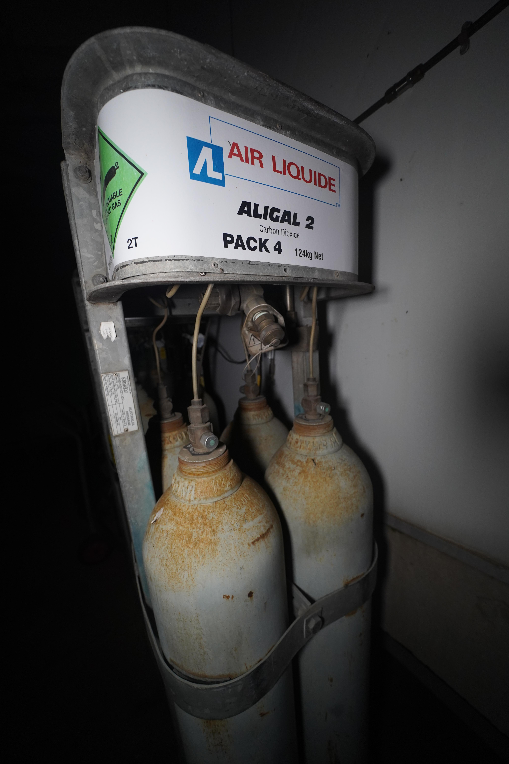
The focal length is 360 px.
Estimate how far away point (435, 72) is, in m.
0.804
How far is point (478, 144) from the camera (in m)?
0.767
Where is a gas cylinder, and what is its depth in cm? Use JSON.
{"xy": [220, 594], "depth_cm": 59.0}
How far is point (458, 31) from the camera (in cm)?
75.6
